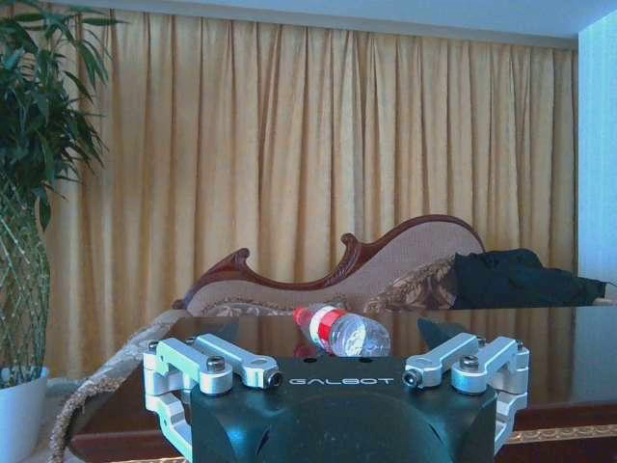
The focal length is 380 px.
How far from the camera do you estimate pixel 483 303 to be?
1475 millimetres

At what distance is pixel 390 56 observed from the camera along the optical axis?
2643 millimetres

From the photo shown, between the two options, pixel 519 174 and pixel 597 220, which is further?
pixel 519 174

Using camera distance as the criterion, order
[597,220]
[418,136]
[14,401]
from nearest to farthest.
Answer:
[14,401]
[597,220]
[418,136]

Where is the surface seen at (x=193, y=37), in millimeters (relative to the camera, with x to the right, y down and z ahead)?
(-748, -1274, 2416)

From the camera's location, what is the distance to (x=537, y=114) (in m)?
2.830

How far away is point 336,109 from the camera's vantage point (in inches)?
101.14

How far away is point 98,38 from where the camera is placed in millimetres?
2325

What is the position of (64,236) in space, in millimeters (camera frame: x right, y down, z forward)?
(-1495, 3, 2293)

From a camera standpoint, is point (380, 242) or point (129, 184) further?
point (129, 184)

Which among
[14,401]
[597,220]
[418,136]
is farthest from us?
[418,136]

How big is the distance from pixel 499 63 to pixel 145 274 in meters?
2.901

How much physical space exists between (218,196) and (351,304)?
115.2 centimetres

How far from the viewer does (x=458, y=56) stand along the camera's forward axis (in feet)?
8.946

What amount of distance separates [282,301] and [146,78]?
1.663 metres

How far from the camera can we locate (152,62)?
2.376 metres

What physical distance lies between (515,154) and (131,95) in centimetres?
265.9

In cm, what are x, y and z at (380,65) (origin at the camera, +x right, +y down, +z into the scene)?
(48.6, -118.7, 262.6)

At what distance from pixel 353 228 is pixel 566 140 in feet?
5.933

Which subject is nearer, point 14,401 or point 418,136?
point 14,401

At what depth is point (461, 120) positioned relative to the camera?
2.724 meters

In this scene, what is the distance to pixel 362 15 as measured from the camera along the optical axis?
228.5 centimetres

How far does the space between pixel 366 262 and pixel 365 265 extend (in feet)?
0.060
